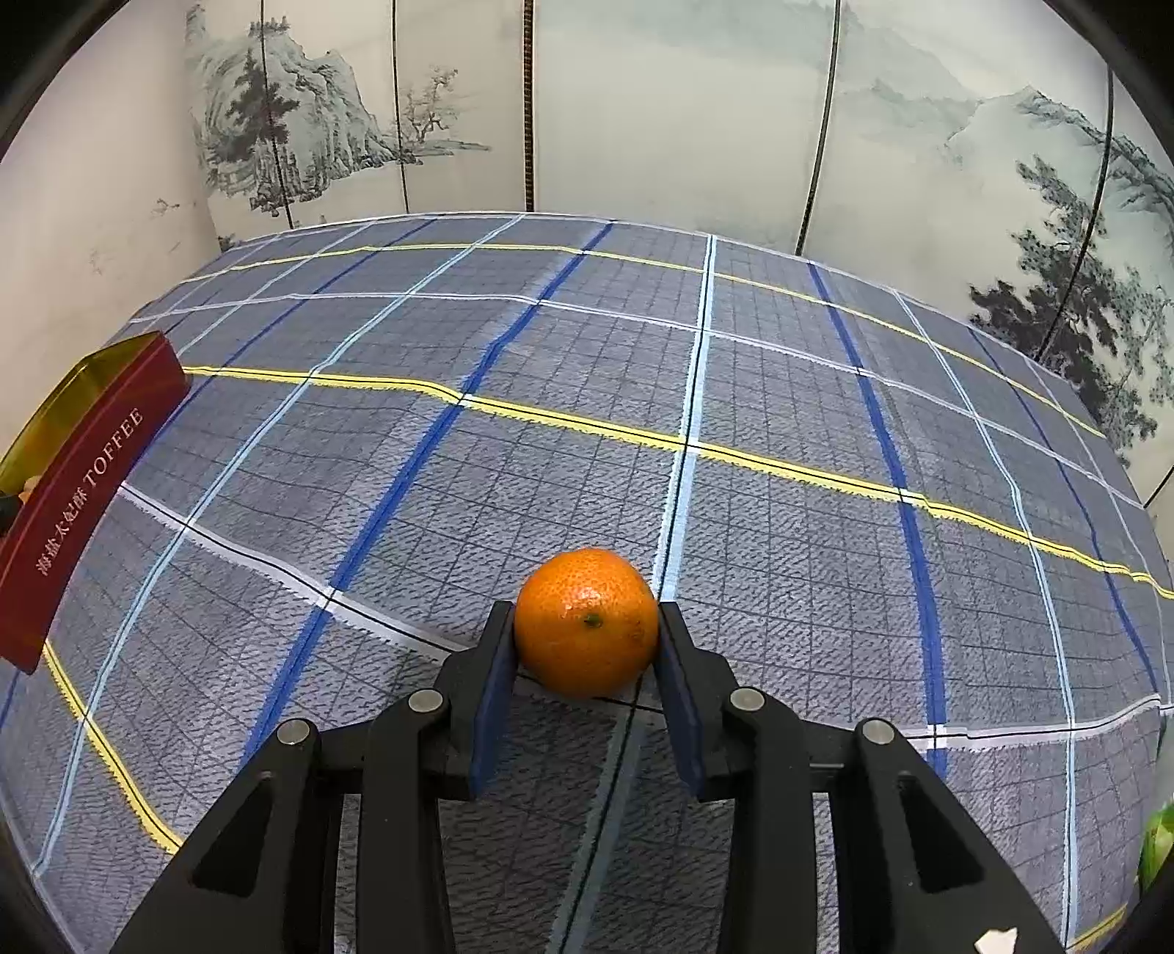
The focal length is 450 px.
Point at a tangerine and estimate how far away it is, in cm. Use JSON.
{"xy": [585, 614], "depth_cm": 10.1}
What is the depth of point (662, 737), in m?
0.110
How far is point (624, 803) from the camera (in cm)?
9.8
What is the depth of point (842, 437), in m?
0.193
